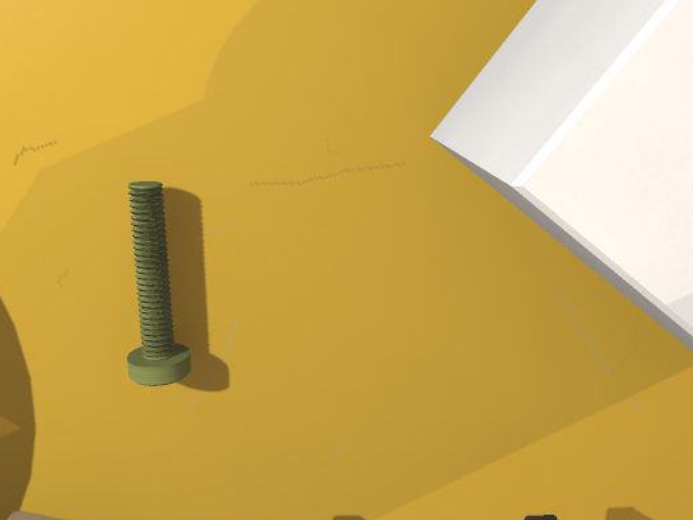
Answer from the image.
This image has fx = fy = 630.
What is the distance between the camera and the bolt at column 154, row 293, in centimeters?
about 15.5cm
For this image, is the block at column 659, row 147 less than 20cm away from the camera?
yep
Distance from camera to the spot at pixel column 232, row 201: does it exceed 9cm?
yep
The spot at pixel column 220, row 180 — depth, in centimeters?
about 15.8cm
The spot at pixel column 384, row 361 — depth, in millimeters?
about 172mm
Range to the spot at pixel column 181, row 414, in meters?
about 0.175m
